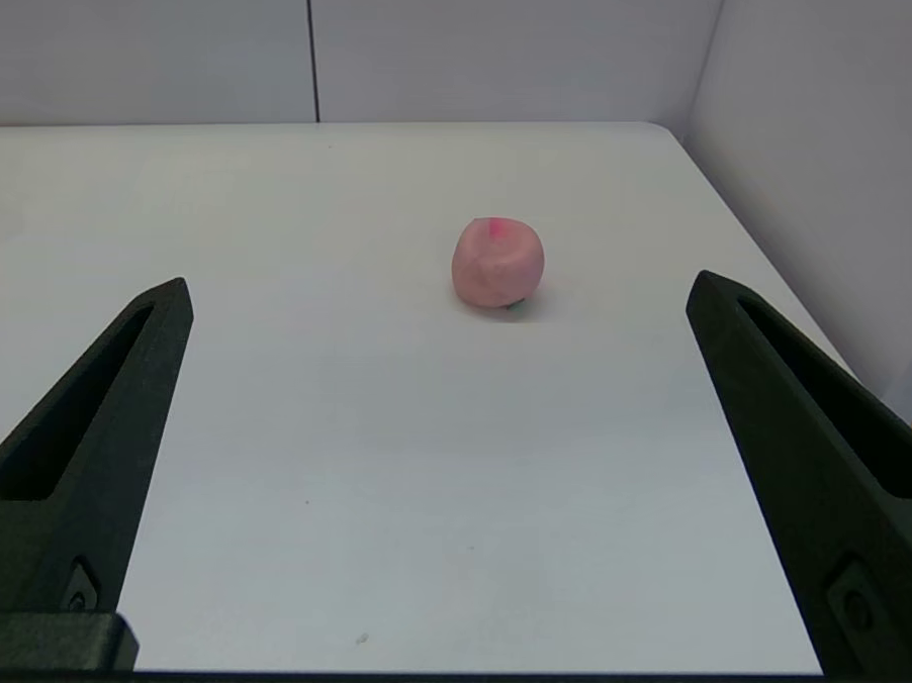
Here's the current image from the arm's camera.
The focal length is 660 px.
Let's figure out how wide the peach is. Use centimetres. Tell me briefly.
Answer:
About 5.7 centimetres.
